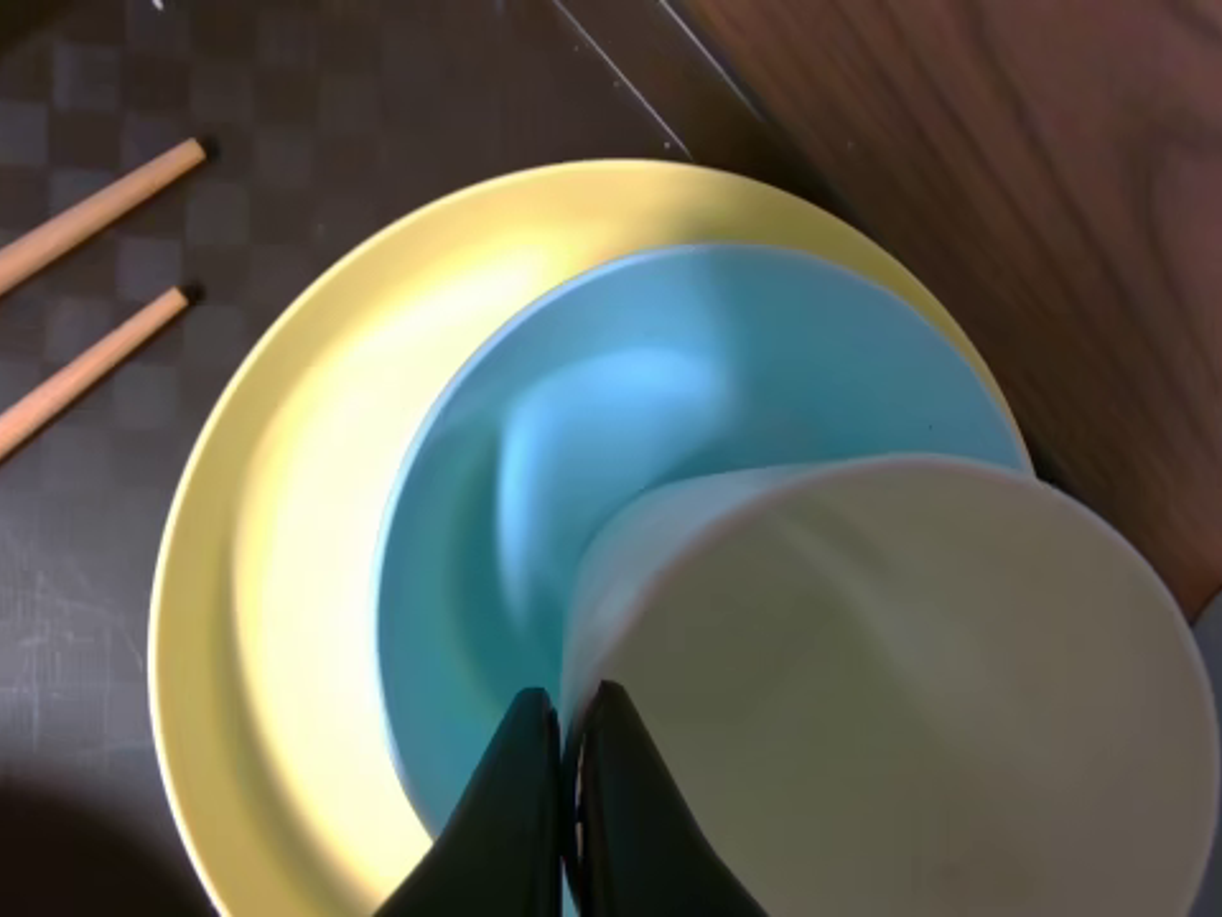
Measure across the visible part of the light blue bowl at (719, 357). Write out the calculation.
True size ≈ 10.8 cm
Edges: (381, 633), (907, 306)
Size in the image = √((907 − 381)² + (633 − 306)²) = 619 px
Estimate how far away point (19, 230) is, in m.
0.154
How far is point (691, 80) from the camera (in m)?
0.189
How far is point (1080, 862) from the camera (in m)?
0.109
